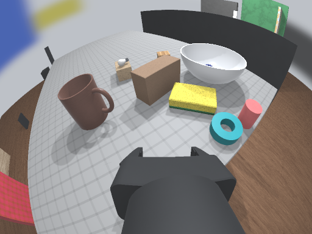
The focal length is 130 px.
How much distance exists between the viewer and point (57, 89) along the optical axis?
422 mm

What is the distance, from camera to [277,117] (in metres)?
1.25

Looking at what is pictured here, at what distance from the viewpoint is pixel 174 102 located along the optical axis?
26.8 centimetres

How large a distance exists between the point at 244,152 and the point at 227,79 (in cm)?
117.5

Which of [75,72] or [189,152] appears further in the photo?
[75,72]

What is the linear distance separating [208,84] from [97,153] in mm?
330

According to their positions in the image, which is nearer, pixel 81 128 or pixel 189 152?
pixel 189 152

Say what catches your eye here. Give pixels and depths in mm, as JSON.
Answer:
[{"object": "bowl", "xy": [213, 58], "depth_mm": 383}, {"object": "bulb", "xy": [122, 61], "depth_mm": 351}, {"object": "mug", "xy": [85, 102], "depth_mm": 216}, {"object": "sponge", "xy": [193, 98], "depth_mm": 261}, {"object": "cylinder", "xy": [250, 113], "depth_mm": 197}, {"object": "box", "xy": [156, 78], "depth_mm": 260}]

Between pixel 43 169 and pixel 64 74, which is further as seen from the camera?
pixel 64 74

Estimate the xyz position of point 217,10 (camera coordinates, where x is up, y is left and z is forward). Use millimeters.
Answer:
(1871, -1082, 1471)

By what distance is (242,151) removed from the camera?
3.487 ft

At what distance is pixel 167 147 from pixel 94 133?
0.527 feet

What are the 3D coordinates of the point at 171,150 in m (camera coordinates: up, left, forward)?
(-0.060, -0.027, 0.217)

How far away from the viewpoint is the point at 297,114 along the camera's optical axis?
121.6 cm

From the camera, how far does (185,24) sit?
70.4 centimetres

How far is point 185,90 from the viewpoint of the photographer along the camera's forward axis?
280 mm

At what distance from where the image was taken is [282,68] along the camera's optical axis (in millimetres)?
340

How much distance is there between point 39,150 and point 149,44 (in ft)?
2.21
